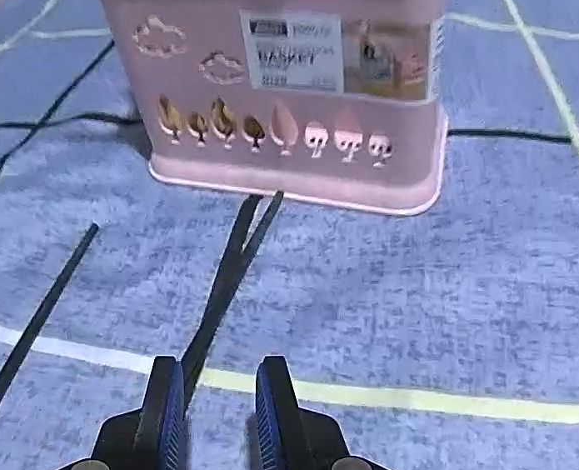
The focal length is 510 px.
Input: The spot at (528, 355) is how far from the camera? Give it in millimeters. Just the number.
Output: 167
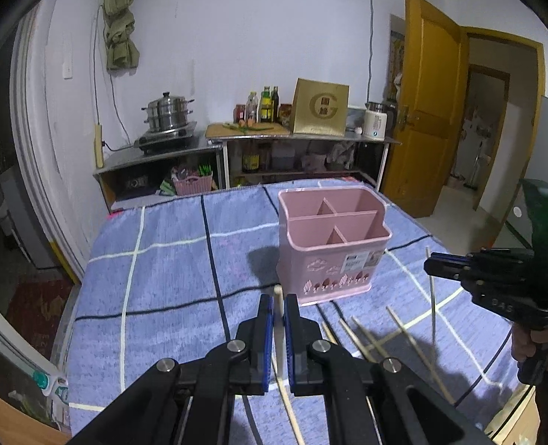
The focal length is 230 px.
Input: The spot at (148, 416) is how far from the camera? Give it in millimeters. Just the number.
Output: 37
